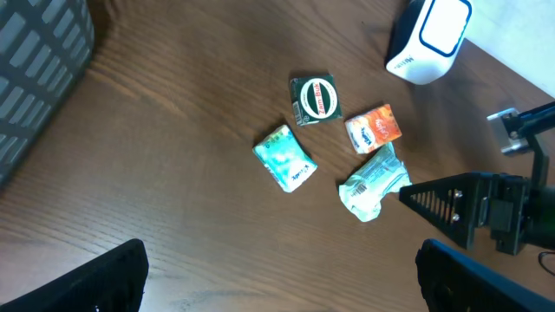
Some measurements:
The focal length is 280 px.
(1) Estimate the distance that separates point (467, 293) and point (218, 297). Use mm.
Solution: approx 332 mm
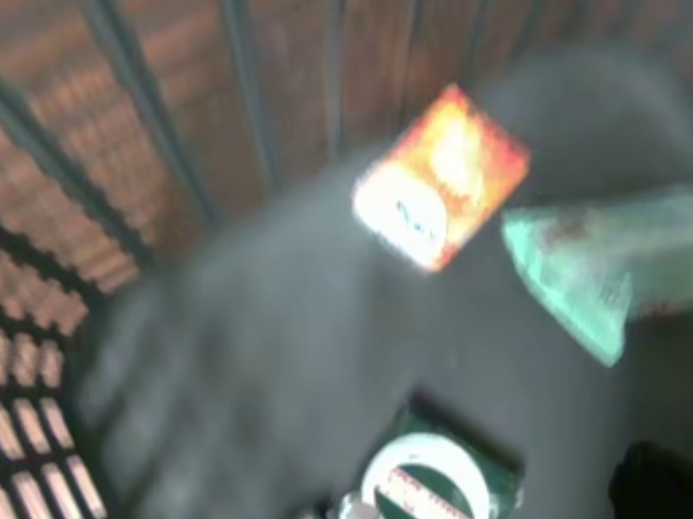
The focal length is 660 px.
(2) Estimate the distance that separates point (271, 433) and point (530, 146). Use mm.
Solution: approx 196 mm
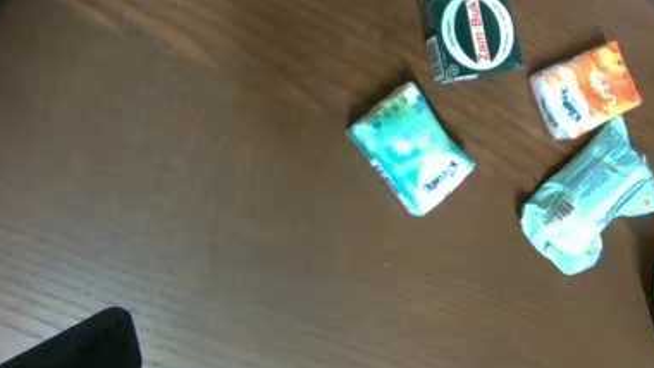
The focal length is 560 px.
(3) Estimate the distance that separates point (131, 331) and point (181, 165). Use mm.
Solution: approx 262 mm
